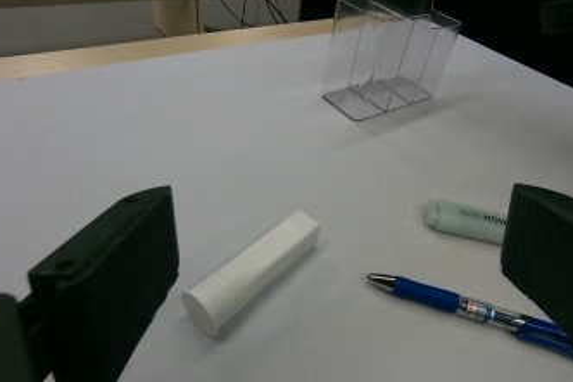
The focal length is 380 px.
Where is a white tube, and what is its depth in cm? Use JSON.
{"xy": [228, 289], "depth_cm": 19.2}
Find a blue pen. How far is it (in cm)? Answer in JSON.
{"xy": [535, 331], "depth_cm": 21.5}
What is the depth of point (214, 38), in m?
0.527
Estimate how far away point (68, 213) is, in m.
0.241
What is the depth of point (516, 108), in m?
0.448
